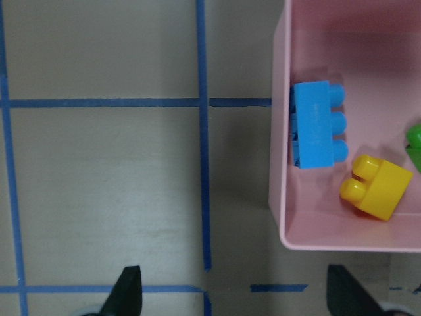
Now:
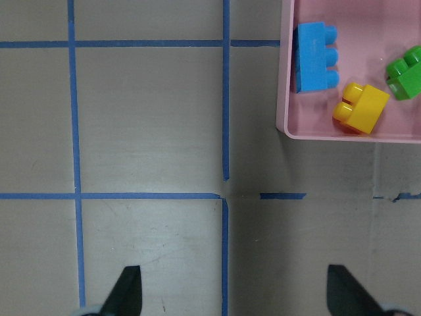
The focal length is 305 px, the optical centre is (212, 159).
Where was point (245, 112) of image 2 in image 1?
[229, 188]
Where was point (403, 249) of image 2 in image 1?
out of view
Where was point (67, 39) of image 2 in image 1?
[1, 97]
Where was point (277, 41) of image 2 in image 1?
[268, 100]
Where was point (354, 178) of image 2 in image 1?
[366, 265]
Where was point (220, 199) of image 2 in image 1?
[201, 293]
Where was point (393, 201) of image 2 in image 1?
[413, 292]
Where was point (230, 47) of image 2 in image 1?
[209, 107]
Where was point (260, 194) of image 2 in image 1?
[251, 286]
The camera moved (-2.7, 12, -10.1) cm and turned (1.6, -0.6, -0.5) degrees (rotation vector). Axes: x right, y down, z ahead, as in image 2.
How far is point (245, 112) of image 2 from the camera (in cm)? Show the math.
In image 1: (229, 188)
Lens distortion: small
With the camera's turn undone = (229, 188) rotated by (-1.6, 0.6, 0.5) degrees = (232, 197)
Disparity in y = 197 − 112 = 85 px
Pixels from centre = 197 − 159 = 38 px
Depth = (focal length × move down − pixels from centre × move ahead) ÷ disparity = (305 × 12 − 38 × (-10.1)) ÷ 85 = (3660 − (-383.8)) ÷ 85 = 4043.8 ÷ 85 = 47.6 cm
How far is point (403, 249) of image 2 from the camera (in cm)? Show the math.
In image 1: out of view, so can't triangulate
Depth by eye ≈ 49.8 cm
